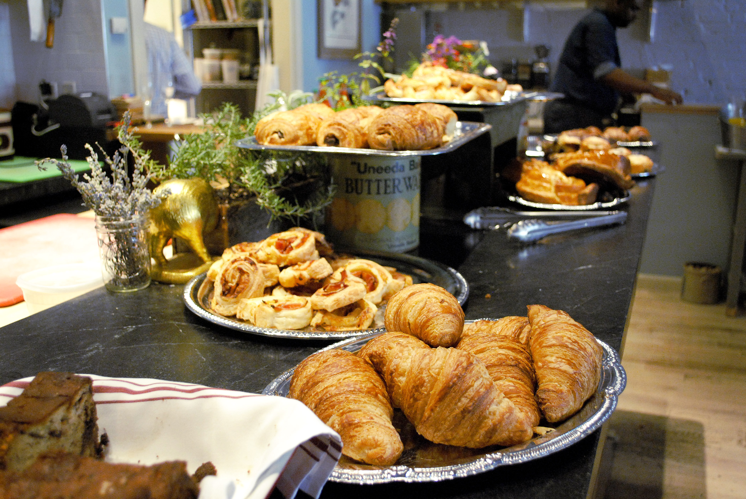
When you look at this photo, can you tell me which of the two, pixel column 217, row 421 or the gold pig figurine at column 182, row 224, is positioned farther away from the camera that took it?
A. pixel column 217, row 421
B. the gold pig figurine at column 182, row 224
B. the gold pig figurine at column 182, row 224
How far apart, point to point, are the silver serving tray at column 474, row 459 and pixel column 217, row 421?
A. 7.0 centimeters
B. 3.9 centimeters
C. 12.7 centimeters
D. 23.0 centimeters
D. 23.0 centimeters
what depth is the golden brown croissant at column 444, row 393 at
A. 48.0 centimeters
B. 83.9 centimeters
B. 83.9 centimeters
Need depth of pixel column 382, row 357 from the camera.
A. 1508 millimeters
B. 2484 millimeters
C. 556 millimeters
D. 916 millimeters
D. 916 millimeters
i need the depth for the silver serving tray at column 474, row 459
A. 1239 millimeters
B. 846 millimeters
B. 846 millimeters
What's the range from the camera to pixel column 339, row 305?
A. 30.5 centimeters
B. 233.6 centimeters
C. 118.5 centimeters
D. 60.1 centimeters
C. 118.5 centimeters
